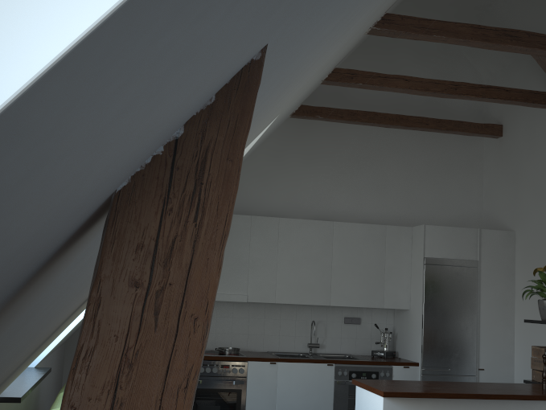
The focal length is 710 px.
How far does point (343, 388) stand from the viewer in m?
7.20

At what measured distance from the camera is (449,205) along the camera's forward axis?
27.8 ft

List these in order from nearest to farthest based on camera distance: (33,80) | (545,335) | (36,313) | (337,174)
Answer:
(33,80) → (36,313) → (545,335) → (337,174)

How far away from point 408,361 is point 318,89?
10.6ft

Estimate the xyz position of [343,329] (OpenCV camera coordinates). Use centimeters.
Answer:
(80, 140, 804)

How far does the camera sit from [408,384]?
5.38m

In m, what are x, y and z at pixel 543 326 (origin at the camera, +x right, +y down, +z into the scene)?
(2.71, 1.22, 7.12)

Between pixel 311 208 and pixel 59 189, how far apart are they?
24.9ft

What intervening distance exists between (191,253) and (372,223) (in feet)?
24.5

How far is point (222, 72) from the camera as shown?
0.80 m

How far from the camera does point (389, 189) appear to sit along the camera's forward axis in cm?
835

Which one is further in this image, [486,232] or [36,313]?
[486,232]

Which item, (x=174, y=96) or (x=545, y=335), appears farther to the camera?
(x=545, y=335)

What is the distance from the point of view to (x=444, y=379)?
7393mm

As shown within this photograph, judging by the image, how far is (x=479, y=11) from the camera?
25.9ft

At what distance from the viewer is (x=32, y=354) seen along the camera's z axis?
2849 mm

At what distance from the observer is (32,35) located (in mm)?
330

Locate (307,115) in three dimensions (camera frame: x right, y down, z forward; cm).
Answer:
(38, -98, 779)

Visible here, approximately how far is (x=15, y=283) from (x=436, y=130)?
7.66m

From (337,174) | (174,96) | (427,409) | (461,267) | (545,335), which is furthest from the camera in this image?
(337,174)

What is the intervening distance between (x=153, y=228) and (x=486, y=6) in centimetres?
762

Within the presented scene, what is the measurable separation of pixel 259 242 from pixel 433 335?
206 centimetres

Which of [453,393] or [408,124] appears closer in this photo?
[453,393]
